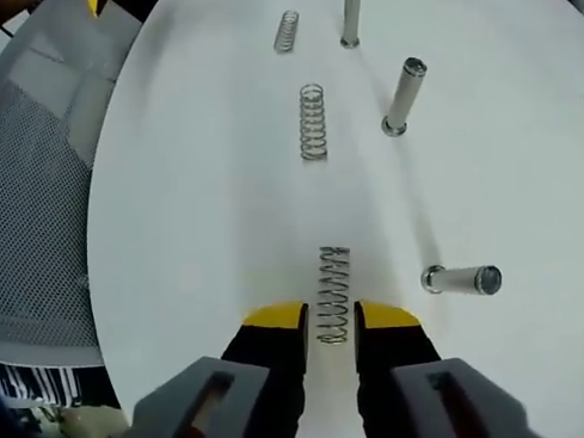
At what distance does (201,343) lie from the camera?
134 millimetres

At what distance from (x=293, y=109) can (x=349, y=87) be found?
0.144 ft

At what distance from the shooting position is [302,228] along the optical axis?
0.141 meters

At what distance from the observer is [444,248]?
125 mm

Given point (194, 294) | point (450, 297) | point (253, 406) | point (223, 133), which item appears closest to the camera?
point (253, 406)

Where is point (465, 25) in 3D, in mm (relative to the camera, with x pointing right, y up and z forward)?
(182, 207, 163)

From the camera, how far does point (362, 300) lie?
0.127 metres

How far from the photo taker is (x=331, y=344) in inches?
4.86

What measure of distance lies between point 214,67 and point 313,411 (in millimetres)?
263

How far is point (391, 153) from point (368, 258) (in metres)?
0.066

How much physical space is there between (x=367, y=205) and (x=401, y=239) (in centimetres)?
2.7

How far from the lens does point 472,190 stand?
0.423 feet

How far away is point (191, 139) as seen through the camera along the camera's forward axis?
0.168 metres

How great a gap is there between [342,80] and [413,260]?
0.133 m

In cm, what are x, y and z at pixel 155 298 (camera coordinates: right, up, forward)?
(-9.1, -5.4, 14.4)

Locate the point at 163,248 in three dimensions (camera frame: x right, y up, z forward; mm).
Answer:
(-85, -21, 151)

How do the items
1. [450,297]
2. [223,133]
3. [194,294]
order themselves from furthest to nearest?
[223,133] > [194,294] > [450,297]

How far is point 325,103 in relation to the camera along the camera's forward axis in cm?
15.8

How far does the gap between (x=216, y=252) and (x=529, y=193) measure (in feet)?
0.708

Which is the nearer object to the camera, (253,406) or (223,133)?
(253,406)

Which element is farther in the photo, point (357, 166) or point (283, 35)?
point (283, 35)

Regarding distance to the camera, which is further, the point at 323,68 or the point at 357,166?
the point at 323,68

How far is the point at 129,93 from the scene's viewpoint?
0.655ft
